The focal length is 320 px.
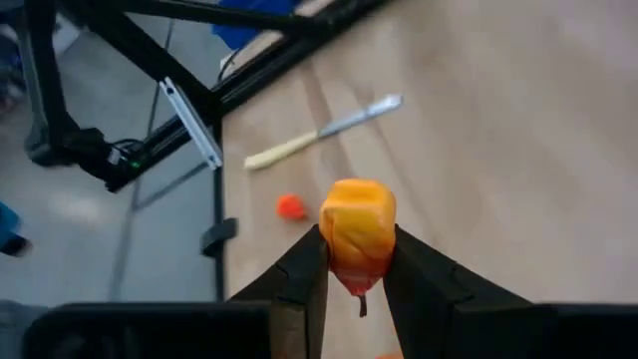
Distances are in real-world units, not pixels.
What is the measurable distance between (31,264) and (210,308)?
11.832 feet

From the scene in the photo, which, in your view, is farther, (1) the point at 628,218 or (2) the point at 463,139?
(2) the point at 463,139

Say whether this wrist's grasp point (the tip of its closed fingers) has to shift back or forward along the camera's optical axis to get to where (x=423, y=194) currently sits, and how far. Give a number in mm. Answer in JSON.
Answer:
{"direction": "forward", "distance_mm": 179}

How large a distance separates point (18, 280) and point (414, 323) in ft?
12.085

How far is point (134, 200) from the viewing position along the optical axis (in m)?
2.252

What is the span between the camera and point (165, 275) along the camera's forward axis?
5.529 ft

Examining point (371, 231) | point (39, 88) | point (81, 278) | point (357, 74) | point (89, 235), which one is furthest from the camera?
point (89, 235)

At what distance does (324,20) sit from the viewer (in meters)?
0.464

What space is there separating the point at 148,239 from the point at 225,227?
181.5 cm

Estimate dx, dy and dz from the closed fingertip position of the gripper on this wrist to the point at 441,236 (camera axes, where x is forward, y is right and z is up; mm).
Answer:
(154, 89, -27)

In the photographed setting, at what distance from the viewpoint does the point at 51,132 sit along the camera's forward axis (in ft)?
1.681

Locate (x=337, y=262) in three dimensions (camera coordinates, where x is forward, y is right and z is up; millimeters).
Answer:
(92, 5, -23)

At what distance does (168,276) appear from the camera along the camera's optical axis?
1673mm

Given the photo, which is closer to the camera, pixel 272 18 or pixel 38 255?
pixel 272 18

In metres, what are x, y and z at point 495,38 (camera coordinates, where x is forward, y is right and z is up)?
(0.326, 0.180, 0.147)

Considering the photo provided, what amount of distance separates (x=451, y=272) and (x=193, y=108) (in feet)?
1.687

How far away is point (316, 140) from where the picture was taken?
0.395 metres

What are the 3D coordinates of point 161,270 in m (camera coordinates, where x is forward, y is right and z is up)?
(1.722, -0.854, -0.481)

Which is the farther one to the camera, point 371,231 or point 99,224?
point 99,224

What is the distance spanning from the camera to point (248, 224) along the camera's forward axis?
0.386 metres

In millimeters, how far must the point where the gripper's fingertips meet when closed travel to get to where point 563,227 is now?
196

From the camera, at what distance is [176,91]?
47.2 centimetres

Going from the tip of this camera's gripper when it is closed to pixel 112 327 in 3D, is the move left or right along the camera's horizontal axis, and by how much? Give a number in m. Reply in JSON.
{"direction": "left", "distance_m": 0.033}

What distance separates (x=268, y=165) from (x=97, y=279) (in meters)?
2.197

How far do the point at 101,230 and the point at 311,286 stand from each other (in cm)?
276.0

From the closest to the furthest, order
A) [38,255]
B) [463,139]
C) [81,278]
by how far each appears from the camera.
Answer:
[463,139], [81,278], [38,255]

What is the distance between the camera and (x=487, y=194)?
0.850ft
